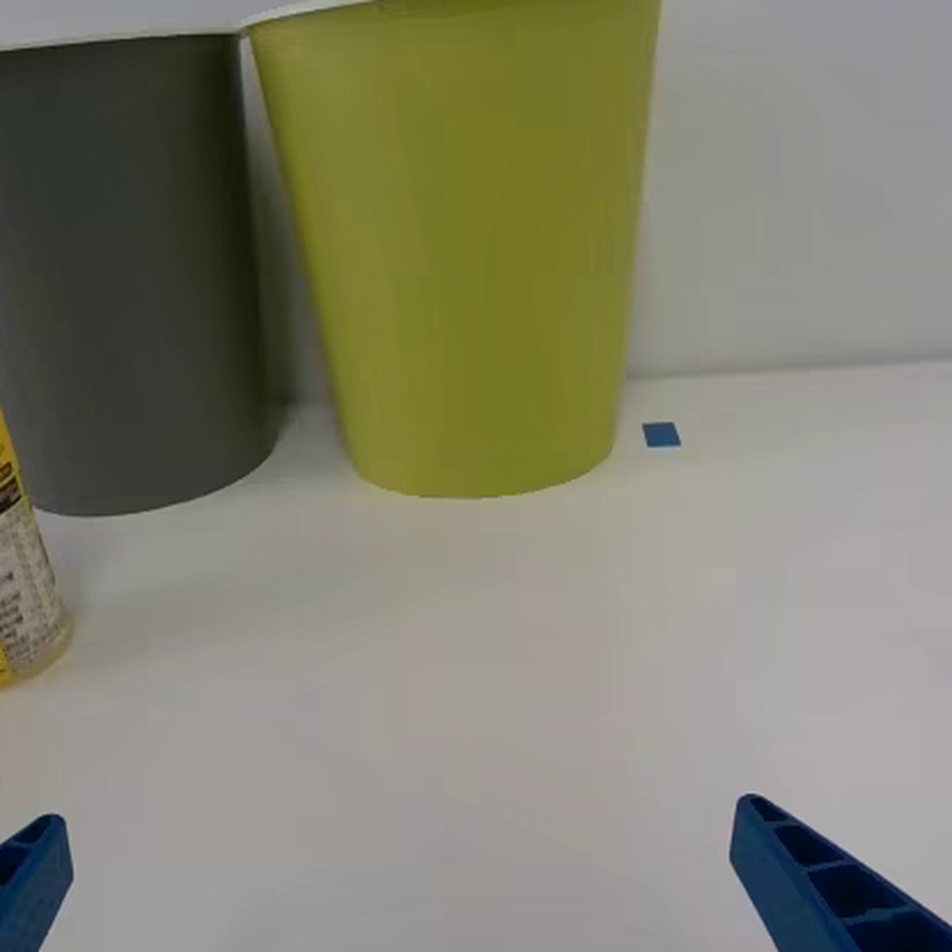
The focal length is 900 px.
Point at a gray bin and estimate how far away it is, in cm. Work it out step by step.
Location: (97, 274)
Edge pixels: (42, 48), (100, 515)
Apparent size = sqrt((100 - 42)^2 + (515 - 48)^2) = 471 px
Physical size ≈ 22.7 cm
Depth = focal length * physical size / apparent size = 900 * 22.7 / 471 = 43.4 cm
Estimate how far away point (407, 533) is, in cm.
44.9
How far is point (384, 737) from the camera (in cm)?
31.4
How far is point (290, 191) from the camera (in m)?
0.443
